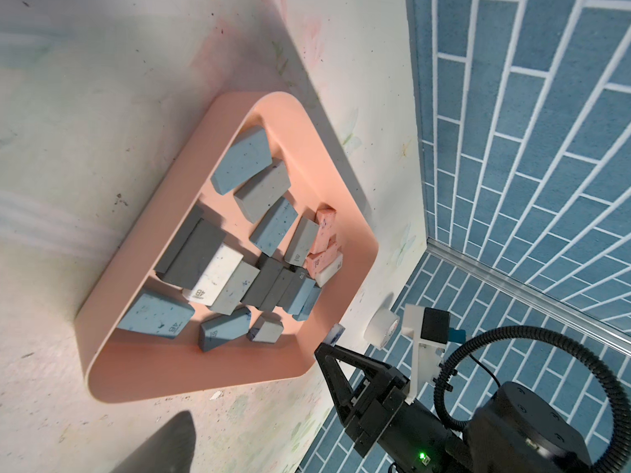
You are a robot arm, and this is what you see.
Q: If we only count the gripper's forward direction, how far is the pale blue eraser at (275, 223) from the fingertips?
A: 15.8 cm
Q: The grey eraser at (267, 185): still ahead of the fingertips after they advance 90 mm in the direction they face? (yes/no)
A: yes
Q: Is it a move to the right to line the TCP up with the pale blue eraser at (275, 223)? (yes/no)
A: no
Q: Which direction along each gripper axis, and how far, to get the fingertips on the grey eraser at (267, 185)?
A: 4.8 cm left, 3.7 cm up, 14.5 cm forward
